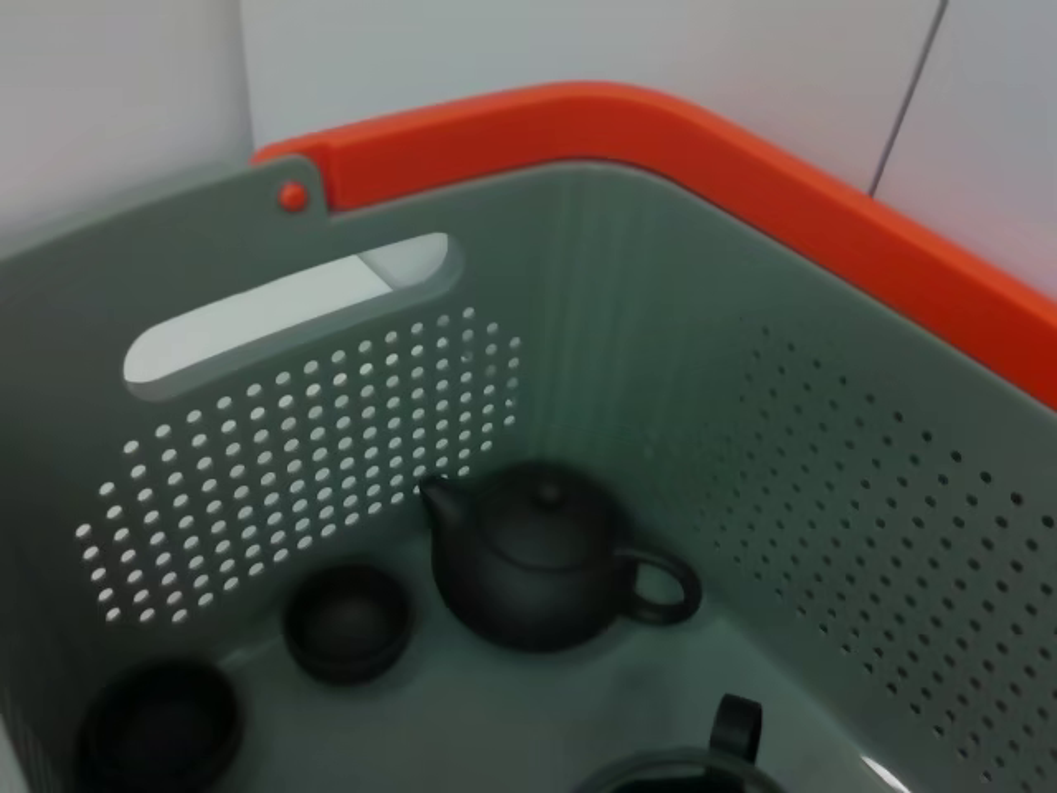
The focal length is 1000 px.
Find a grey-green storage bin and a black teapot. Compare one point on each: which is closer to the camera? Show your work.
Grey-green storage bin: at (810, 392), depth ≈ 32.8 cm
Black teapot: at (537, 560), depth ≈ 37.9 cm
Depths: 32.8 < 37.9
Closer: grey-green storage bin
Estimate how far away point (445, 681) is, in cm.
38.2
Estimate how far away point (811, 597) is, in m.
0.372
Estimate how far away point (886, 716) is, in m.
0.367
